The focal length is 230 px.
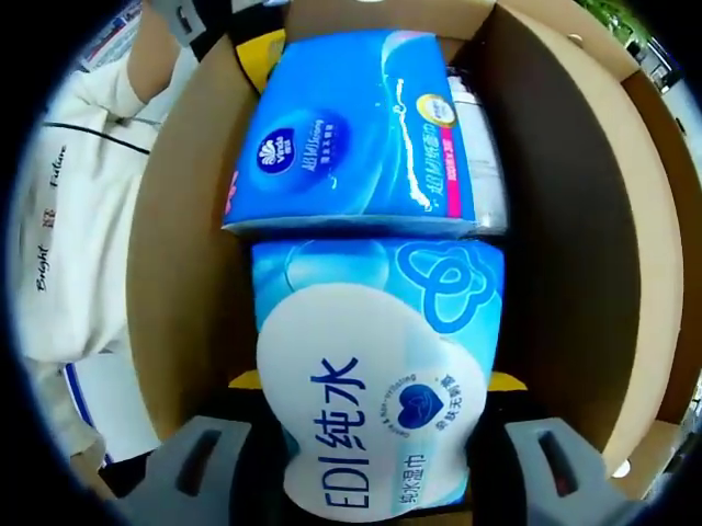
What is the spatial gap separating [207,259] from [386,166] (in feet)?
0.250

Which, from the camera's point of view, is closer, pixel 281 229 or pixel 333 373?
pixel 333 373

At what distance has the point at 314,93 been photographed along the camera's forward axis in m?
0.077

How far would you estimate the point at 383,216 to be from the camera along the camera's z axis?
7.2 centimetres

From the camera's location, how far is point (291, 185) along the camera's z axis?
74mm

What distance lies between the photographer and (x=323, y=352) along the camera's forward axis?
61 millimetres

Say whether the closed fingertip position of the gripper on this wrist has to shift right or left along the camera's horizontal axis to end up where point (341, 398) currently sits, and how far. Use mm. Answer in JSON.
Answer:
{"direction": "left", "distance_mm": 19}

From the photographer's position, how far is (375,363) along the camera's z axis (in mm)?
60

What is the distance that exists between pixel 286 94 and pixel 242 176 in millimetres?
45

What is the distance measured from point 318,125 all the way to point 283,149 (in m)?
0.016

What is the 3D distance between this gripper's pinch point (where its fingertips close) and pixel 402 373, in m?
0.073

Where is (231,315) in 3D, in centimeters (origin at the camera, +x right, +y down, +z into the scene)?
(-6.2, 2.2, 9.1)

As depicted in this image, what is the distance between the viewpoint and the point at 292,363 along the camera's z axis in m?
0.061

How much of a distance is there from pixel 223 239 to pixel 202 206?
19 mm

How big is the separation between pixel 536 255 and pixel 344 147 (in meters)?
0.100

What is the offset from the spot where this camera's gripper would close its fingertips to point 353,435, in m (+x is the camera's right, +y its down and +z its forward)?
(-0.016, -0.003, -0.070)

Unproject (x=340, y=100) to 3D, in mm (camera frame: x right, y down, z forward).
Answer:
(-11, -68, 75)

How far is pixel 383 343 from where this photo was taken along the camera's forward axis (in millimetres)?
61

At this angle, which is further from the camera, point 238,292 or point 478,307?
point 238,292

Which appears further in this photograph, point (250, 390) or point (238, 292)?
point (238, 292)

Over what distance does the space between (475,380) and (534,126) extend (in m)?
0.116

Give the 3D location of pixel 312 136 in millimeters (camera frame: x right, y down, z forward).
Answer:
(-21, -49, 74)

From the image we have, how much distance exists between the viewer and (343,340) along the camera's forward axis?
61mm

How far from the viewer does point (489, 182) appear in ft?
0.318
